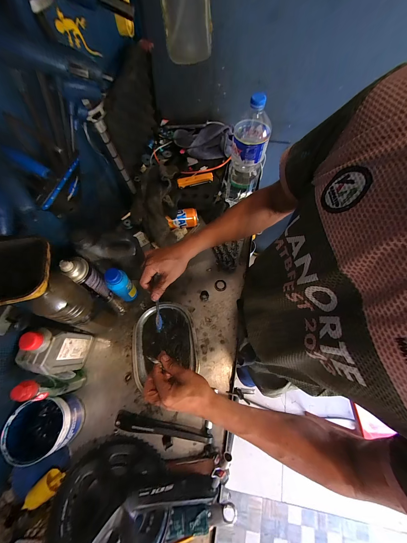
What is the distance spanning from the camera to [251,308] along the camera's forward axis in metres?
0.413

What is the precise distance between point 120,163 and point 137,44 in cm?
29.5

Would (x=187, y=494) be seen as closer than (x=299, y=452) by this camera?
No

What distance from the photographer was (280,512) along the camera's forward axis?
1032mm

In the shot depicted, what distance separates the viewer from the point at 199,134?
2.301ft

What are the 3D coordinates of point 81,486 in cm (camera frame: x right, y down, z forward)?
(-21.3, 37.5, 35.6)

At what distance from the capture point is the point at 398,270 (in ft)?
0.560

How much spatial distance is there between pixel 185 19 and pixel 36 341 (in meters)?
0.523

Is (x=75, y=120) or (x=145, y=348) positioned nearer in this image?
(x=75, y=120)

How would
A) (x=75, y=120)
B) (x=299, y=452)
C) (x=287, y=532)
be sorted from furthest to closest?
(x=287, y=532) → (x=75, y=120) → (x=299, y=452)

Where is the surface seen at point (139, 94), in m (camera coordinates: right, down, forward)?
(-0.202, -0.558, 0.642)

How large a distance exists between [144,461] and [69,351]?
272 millimetres

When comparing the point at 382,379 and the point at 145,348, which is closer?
the point at 382,379

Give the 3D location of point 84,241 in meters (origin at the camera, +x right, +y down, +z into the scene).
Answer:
(-0.245, -0.061, 0.418)

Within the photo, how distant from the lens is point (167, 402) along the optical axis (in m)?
0.352

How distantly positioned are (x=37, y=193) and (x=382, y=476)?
0.610 metres

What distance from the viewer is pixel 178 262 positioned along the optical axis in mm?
432

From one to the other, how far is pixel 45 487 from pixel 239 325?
49.2 cm

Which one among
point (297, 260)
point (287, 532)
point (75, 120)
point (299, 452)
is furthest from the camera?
point (287, 532)

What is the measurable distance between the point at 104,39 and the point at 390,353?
73.4cm

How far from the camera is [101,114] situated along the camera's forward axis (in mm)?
388

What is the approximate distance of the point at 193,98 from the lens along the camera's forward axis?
2.331 ft

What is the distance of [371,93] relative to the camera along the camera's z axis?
0.650ft
